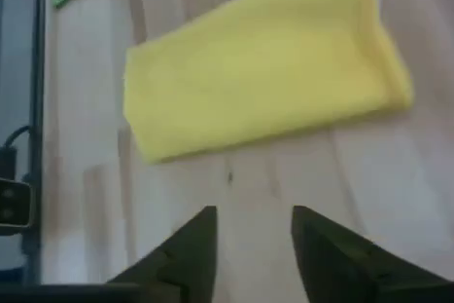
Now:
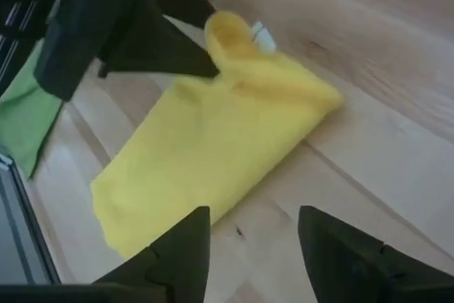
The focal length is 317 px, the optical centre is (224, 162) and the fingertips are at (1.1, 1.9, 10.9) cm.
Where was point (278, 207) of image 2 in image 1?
[270, 172]
